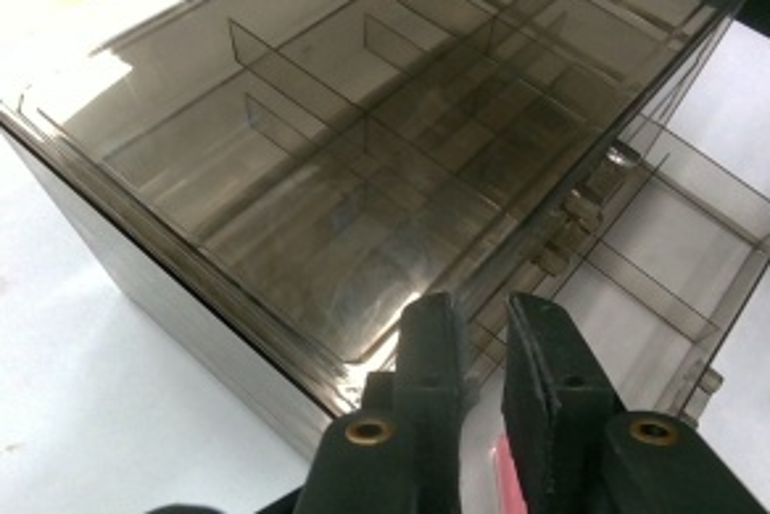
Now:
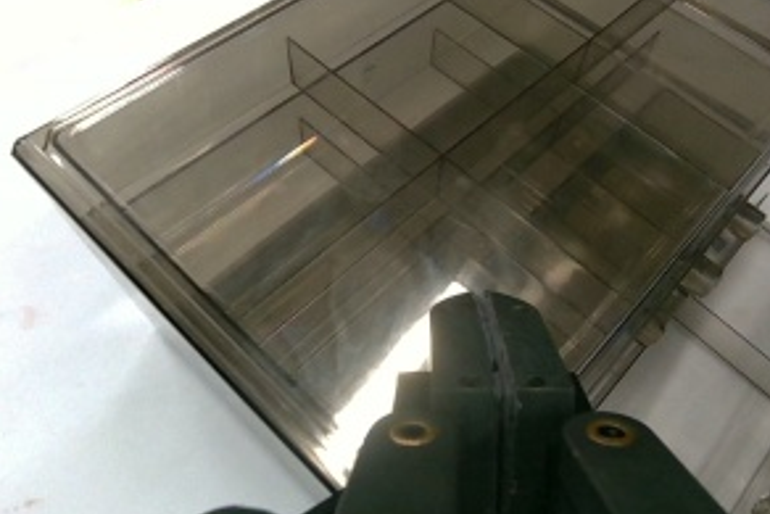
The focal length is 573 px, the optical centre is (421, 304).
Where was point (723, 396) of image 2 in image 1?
[636, 329]
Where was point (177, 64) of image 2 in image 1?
[130, 40]
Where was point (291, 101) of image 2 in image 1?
[237, 77]
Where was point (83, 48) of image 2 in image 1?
[39, 43]
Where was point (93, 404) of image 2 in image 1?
[66, 360]
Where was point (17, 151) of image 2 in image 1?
out of view
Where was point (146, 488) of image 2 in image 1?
[119, 430]
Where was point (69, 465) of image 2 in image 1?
[47, 413]
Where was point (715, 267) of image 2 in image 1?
[598, 195]
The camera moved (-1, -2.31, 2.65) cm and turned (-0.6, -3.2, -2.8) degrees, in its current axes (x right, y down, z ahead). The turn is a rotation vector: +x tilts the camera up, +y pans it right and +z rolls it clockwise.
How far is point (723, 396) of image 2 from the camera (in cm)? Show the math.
In image 1: (636, 329)
Lens distortion: small
Corrected for the turn = (636, 329) rotated by (0.6, 3.2, 2.8) degrees = (672, 335)
Parallax in y = 335 - 396 = -61 px
Pixels from centre = 335 - 304 = 31 px
Depth = (focal length * move down - pixels from centre * move ahead) / parallax = (573 * (-2.31) - 31 * 2.65) / (-61) = (-1323.63 - 82.15) / (-61) = -1405.78 / (-61) = 23.0 cm
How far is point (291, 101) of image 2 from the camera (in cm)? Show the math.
In image 1: (237, 77)
Lens distortion: small
Corrected for the turn = (237, 77) rotated by (0.6, 3.2, 2.8) degrees = (282, 66)
Parallax in y = 66 - 101 = -35 px
Pixels from centre = 66 - 304 = -238 px
Depth = (focal length * move down - pixels from centre * move ahead) / parallax = (573 * (-2.31) - (-238) * 2.65) / (-35) = (-1323.63 - (-630.7)) / (-35) = -692.93 / (-35) = 19.8 cm
